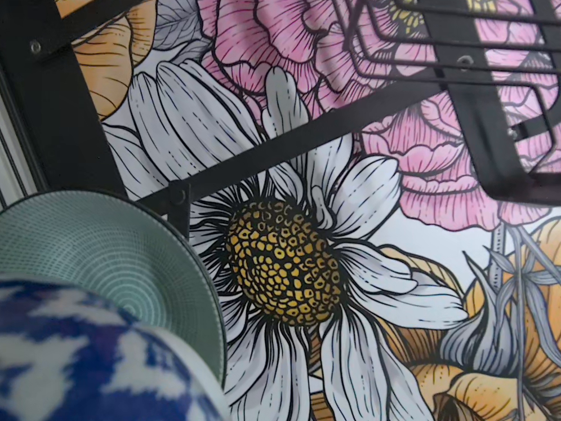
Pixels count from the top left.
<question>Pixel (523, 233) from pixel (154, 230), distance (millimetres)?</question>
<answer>It comes to 264 millimetres.</answer>
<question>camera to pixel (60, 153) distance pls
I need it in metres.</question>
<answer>Around 0.187 metres.</answer>
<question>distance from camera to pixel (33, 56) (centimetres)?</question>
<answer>About 18.4 centimetres.</answer>
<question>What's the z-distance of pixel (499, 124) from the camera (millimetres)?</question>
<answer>That's 167 millimetres.</answer>
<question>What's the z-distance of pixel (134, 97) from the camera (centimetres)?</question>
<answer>Somewhere near 29.4 centimetres.</answer>
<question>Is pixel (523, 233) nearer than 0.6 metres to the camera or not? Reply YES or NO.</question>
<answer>YES</answer>
